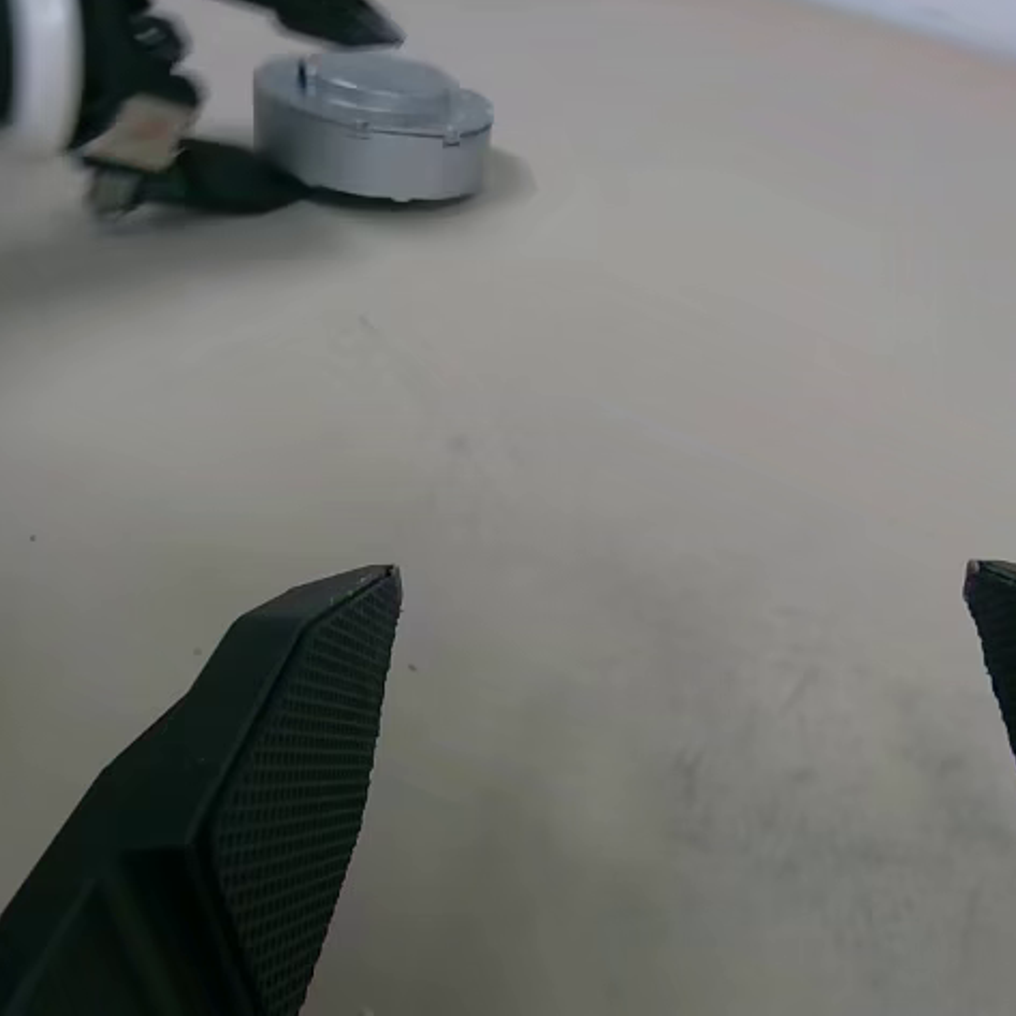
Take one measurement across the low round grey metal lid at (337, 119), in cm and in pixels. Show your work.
Actual size: about 8.5 cm
Edge pixels: (254, 109), (488, 138)
Size in pixels = sqrt((488 - 254)^2 + (138 - 109)^2) = 236 px
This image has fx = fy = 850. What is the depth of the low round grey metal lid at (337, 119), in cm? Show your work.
Depth = focal length * actual size / size in pixels = 850 * 8.5 / 236 = 30.6 cm
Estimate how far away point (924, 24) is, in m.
0.62
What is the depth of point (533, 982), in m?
0.12
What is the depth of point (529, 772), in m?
0.15
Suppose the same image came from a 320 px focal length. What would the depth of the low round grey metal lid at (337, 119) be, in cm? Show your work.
Depth = focal length * actual size / size in pixels = 320 * 8.5 / 236 = 11.5 cm
